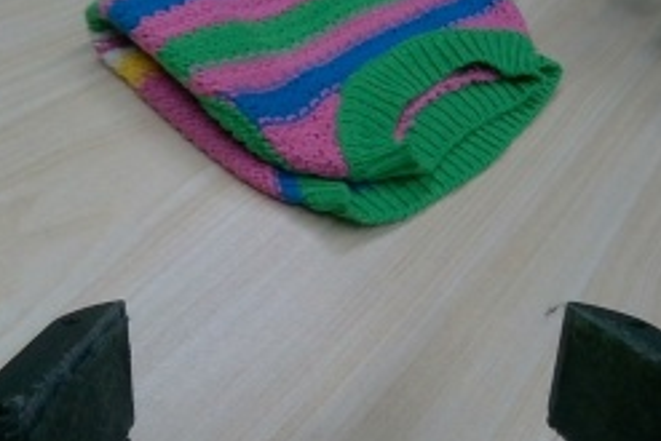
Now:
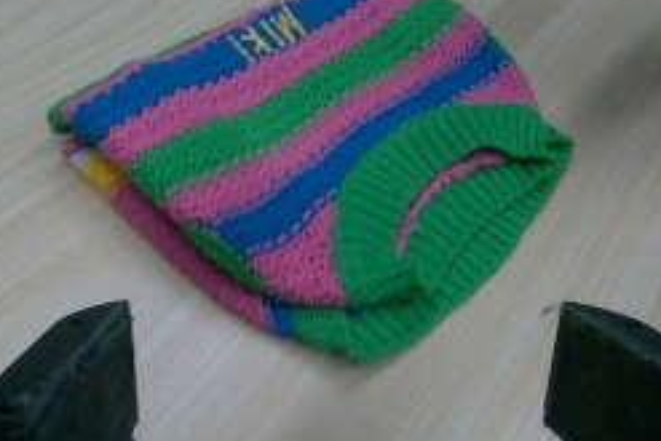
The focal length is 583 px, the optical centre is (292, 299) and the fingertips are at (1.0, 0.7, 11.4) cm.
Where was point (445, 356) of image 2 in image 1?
[436, 231]
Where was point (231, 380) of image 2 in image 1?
[241, 235]
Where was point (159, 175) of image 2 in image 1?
[183, 55]
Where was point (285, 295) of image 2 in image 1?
[292, 161]
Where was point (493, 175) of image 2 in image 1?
[485, 89]
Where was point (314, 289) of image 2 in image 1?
[318, 158]
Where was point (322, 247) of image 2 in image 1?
[326, 127]
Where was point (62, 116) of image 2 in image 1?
[99, 10]
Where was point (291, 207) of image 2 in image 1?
[299, 94]
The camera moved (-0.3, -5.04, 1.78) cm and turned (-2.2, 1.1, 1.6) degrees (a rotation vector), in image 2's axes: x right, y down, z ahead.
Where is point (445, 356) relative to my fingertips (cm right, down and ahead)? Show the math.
Same point in image 1: (436, 231)
Lens distortion: small
With the camera's turn undone = (436, 231) rotated by (2.2, -1.1, -1.6) degrees = (423, 205)
Shift in y = 205 - 356 = -151 px
Pixels from centre = 205 - 299 = -94 px
Depth = (focal length · move down - pixels from centre · move ahead) / shift = (583 · (-5.04) - (-94) · 1.78) / (-151) = (-2938.32 - (-167.32)) / (-151) = -2771 / (-151) = 18.4 cm
Right of the camera = (x - centre x) · depth / focal length = (445 - 292) · 18.4 / 583 = 4.8 cm
Down from the camera = (y - centre y) · depth / focal length = (356 - 299) · 18.4 / 583 = 1.8 cm
From the fingertips = (right, down, depth) - fingertips = (4.8, 1.8, 18.4) - (1.0, 0.7, 11.4) = (3.8, 1.1, 7.0) cm
Would the fingertips close on that exact spot? no
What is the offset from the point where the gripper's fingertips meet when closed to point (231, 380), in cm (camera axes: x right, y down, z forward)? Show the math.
Same point in image 1: (241, 235)
Lens distortion: small
With the camera's turn undone = (241, 235) rotated by (2.2, -1.1, -1.6) degrees = (227, 214)
Shift in y = 214 - 380 = -166 px
Pixels from centre = 214 - 299 = -85 px
Depth = (focal length · move down - pixels from centre · move ahead) / shift = (583 · (-5.04) - (-85) · 1.78) / (-166) = (-2938.32 - (-151.3)) / (-166) = -2787.02 / (-166) = 16.8 cm
Right of the camera = (x - centre x) · depth / focal length = (231 - 292) · 16.8 / 583 = -1.8 cm
Down from the camera = (y - centre y) · depth / focal length = (380 - 299) · 16.8 / 583 = 2.3 cm
From the fingertips = (right, down, depth) - fingertips = (-1.8, 2.3, 16.8) - (1.0, 0.7, 11.4) = (-2.8, 1.6, 5.4) cm
Would the fingertips close on that exact spot? no
